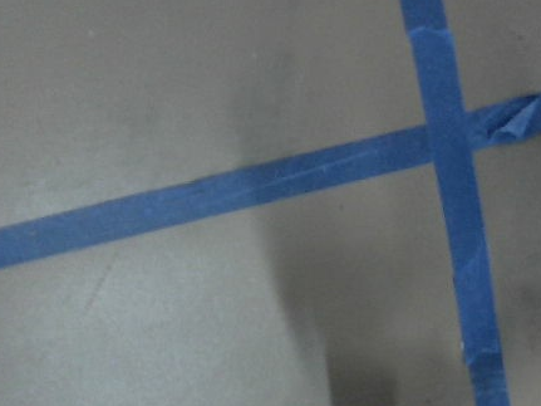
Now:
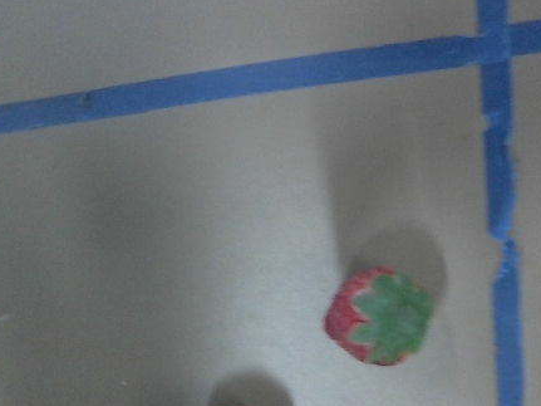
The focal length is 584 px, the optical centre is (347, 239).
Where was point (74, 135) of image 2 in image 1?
out of view
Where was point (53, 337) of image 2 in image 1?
out of view
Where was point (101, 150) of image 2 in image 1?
out of view
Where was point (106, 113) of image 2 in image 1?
out of view
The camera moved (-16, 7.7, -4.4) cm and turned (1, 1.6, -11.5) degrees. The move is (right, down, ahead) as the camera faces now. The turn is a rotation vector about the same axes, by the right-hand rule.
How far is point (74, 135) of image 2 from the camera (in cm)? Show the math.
In image 1: out of view, so can't triangulate
Depth ~ 19.5 cm
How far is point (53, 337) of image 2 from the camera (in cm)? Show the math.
In image 1: out of view, so can't triangulate
Depth ~ 21.6 cm
